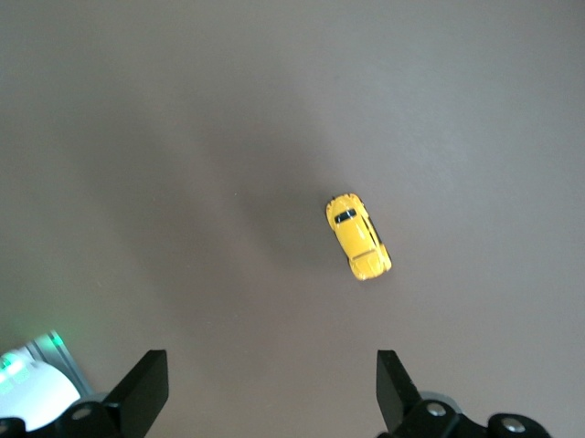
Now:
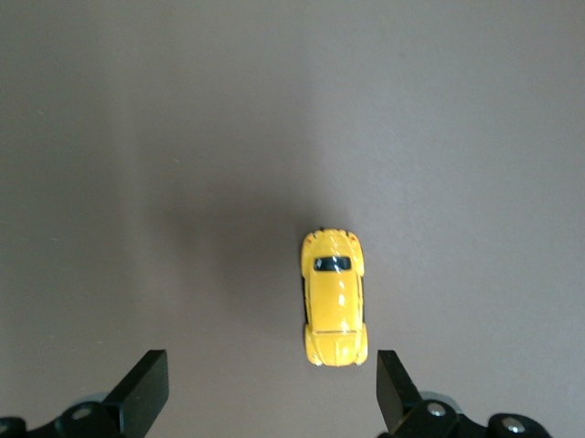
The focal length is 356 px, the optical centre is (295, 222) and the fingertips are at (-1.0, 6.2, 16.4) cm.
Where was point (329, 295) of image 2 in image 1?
[352, 235]
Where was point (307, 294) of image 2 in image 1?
[339, 239]
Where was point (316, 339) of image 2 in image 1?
[356, 264]
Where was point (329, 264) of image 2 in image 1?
[345, 216]
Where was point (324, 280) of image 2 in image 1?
[345, 227]
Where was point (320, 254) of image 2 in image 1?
[337, 213]
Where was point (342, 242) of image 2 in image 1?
[347, 201]
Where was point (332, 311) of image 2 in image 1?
[357, 243]
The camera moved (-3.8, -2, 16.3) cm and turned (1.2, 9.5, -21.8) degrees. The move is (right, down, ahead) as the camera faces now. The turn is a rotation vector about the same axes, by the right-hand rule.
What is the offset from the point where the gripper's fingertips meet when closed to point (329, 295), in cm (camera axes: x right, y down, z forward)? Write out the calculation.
In image 1: (352, 235)
Lens distortion: small
Corrected for the turn = (352, 235) rotated by (-1.2, -9.5, 21.8) degrees = (284, 251)
Parallax in x = 284 − 329 = -45 px
Pixels from centre = 284 − 295 = -11 px
Depth = (focal length × move right − pixels from centre × move ahead) ÷ parallax = (356 × (-3.8) − (-11) × 16.3) ÷ (-45) = (-1352.8 − (-179.3)) ÷ (-45) = -1173.5 ÷ (-45) = 26.1 cm
Right of the camera = (x − centre x) × depth ÷ focal length = (329 − 295) × 26.1 ÷ 356 = 2.5 cm
Down from the camera = (y − centre y) × depth ÷ focal length = (295 − 222) × 26.1 ÷ 356 = 5.4 cm
From the fingertips = (right, down, depth) − fingertips = (2.5, 5.4, 26.1) − (-1.0, 6.2, 16.4) = (3.5, -0.8, 9.7) cm
Between the fingers? no
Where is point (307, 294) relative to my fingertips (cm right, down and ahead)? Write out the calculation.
In image 1: (339, 239)
Lens distortion: small
Corrected for the turn = (339, 239) rotated by (-1.2, -9.5, 21.8) degrees = (270, 250)
Parallax in y = 250 − 294 = -44 px
Pixels from centre = 250 − 222 = 28 px
Depth = (focal length × move down − pixels from centre × move ahead) ÷ parallax = (356 × (-2) − 28 × 16.3) ÷ (-44) = (-712 − 456.4) ÷ (-44) = -1168.4 ÷ (-44) = 26.6 cm
Right of the camera = (x − centre x) × depth ÷ focal length = (307 − 295) × 26.6 ÷ 356 = 0.9 cm
Down from the camera = (y − centre y) × depth ÷ focal length = (294 − 222) × 26.6 ÷ 356 = 5.4 cm
From the fingertips = (right, down, depth) − fingertips = (0.9, 5.4, 26.6) − (-1.0, 6.2, 16.4) = (1.9, -0.8, 10.2) cm
Between the fingers? no
